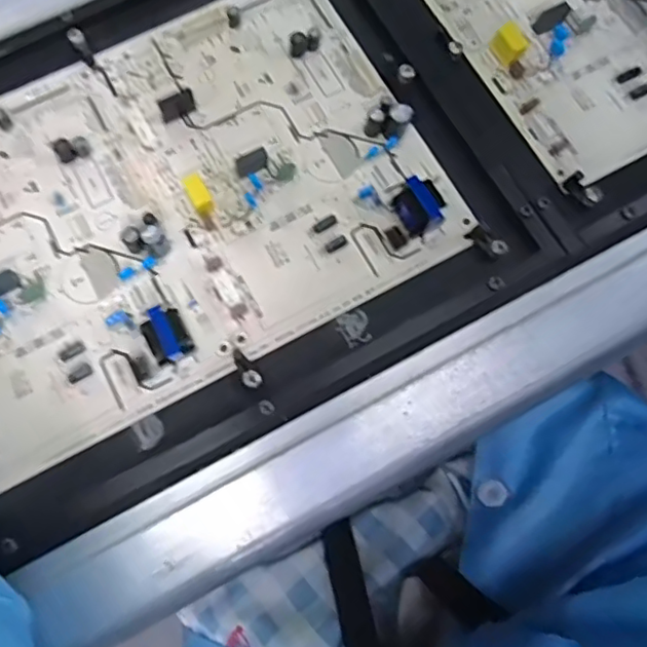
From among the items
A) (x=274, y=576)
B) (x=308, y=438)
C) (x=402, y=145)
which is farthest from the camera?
(x=274, y=576)

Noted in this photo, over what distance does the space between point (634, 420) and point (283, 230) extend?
1.160 feet

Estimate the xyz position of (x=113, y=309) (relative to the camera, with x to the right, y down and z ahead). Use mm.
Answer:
(-109, -7, 310)

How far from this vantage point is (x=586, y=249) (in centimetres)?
32.8

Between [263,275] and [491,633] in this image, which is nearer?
[263,275]

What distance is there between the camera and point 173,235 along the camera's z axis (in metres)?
0.321

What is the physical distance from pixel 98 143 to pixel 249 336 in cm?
13.9

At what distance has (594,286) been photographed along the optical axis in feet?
1.058

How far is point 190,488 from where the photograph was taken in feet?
0.956

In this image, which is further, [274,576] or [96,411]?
[274,576]

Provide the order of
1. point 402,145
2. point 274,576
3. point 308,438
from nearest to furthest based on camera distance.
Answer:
point 308,438
point 402,145
point 274,576

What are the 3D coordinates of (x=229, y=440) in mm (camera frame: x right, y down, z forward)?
(-46, 55, 300)

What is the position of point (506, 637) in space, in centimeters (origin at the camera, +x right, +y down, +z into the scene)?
(9.1, 15.8, 34.2)

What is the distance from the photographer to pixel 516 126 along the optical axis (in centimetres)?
34.9

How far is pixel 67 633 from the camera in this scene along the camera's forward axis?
263 mm

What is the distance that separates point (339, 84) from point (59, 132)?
162 mm

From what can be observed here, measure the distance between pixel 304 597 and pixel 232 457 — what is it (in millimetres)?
212

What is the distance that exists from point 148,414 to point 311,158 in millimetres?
161

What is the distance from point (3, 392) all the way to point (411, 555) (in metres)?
0.310

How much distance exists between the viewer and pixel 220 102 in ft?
1.106

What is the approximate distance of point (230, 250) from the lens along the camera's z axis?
0.320m

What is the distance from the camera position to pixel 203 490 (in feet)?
0.952

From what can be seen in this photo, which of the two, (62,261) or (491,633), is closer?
(62,261)
